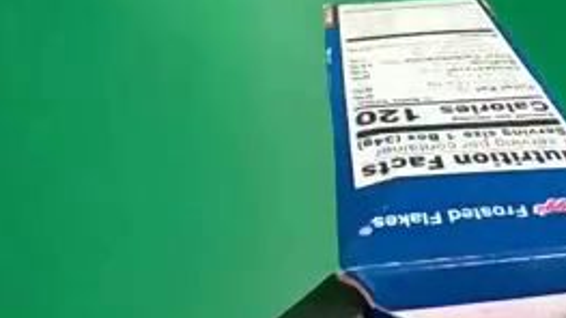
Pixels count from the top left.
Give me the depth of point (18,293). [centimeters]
About 38.1 cm
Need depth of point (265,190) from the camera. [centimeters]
About 37.0 cm
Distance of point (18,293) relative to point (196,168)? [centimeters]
About 10.5 cm
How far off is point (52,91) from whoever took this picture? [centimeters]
About 41.5 cm
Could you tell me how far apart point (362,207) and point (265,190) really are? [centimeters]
About 27.8 cm
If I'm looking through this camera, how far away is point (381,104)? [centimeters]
About 12.1 cm
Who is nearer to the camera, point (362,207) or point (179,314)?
Point (362,207)
